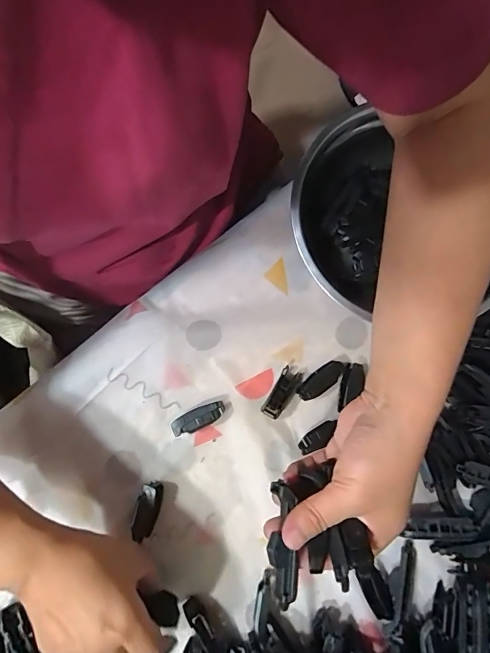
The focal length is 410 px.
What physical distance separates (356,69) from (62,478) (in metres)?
0.39

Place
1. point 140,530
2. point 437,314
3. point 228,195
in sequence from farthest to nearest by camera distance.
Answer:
1. point 228,195
2. point 140,530
3. point 437,314

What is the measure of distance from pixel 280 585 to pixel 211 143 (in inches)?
11.35

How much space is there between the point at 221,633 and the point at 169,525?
0.337 ft

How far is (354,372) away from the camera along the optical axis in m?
0.38

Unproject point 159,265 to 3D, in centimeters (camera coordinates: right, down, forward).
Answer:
(-8.8, -6.2, 41.8)

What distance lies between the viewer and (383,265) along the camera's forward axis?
11.33 inches

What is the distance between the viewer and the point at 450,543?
0.36 metres

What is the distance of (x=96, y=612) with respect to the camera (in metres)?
0.27

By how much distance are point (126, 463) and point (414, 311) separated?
280mm

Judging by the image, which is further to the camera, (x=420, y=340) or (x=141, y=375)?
(x=141, y=375)

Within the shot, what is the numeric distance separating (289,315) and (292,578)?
0.22 m

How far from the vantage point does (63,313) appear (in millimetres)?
475

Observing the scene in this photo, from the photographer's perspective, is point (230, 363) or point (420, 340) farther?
point (230, 363)

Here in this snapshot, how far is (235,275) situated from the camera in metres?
0.39

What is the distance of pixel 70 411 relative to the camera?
372mm

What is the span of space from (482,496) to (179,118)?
40.0 cm

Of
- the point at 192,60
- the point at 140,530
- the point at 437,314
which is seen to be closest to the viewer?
the point at 192,60

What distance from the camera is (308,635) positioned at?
35.7 cm

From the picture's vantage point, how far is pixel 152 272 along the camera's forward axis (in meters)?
0.42

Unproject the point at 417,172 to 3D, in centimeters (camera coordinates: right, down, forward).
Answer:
(10.6, -9.5, 25.0)

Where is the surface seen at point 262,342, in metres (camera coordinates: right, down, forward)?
(0.017, 0.015, 0.390)

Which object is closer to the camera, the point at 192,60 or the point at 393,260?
the point at 192,60
